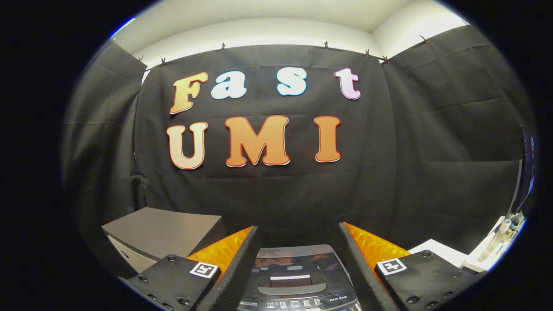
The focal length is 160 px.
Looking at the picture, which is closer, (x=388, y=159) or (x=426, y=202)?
(x=426, y=202)

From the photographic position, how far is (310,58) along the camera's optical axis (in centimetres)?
98.2

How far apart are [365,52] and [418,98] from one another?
29.66 inches

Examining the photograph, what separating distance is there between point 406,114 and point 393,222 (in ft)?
3.223

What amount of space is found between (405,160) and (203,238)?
127.1 centimetres

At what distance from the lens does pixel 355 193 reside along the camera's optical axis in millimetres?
979

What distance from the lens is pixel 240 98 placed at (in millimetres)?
951

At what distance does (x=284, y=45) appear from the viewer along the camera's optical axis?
3.213ft

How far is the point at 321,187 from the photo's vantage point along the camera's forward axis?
0.965 meters

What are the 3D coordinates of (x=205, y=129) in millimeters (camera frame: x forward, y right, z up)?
(926, -443, 182)

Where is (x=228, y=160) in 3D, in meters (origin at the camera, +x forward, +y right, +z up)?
(0.932, -0.283, -0.031)

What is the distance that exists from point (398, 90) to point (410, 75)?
0.190 meters

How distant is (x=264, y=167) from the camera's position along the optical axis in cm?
94.7

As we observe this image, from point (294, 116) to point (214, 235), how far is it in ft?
2.702

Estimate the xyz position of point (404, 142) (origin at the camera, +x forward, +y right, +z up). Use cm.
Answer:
(90.3, 91.5, 11.8)

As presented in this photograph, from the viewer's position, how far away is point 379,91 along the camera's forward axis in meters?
0.987

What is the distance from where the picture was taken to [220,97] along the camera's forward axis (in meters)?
0.944

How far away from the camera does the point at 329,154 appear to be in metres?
0.965

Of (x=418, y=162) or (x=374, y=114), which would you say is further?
(x=374, y=114)

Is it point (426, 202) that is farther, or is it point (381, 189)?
point (381, 189)

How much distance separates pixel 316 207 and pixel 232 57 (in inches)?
52.83
